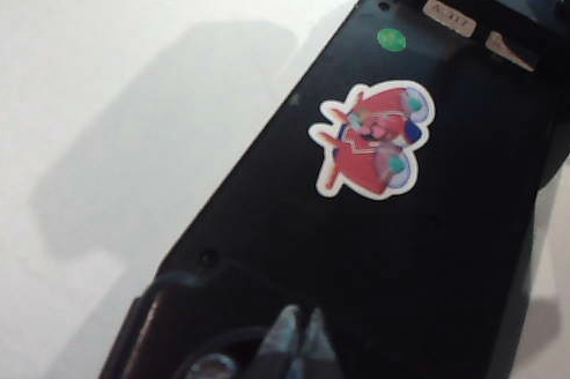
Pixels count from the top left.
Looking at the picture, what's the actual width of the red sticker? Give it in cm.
3.5 cm.
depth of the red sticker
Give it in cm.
15.2 cm.
